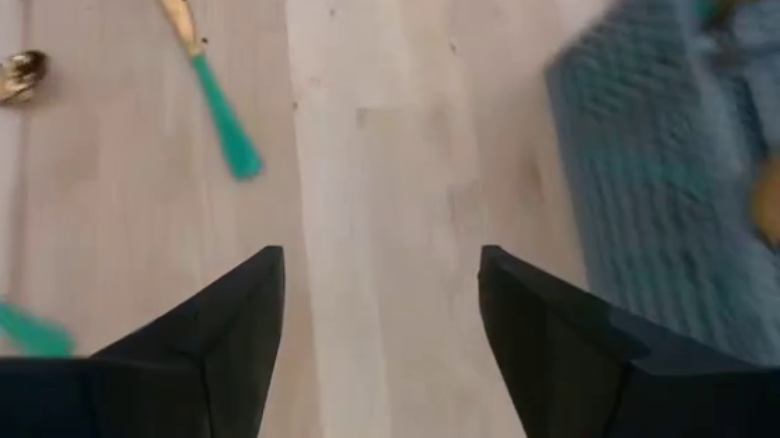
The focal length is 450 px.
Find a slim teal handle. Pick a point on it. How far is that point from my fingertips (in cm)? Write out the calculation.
Where the fingertips would meet: at (379, 266), depth ≈ 10.9 cm
Slim teal handle: at (244, 160), depth ≈ 33.1 cm
Ahead = object depth - fingertip depth = 33.1 - 10.9 = 22.2 cm
Right of the fingertips ≈ -7.7 cm
Down from the fingertips ≈ -4.0 cm
Total distance = sqrt(ahead^2 + right^2 + down^2) = sqrt(22.2^2 + (-7.7)^2 + (-4.0)^2) = 23.8 cm
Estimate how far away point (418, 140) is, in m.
0.351
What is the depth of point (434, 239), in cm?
33.6
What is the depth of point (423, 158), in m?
0.348
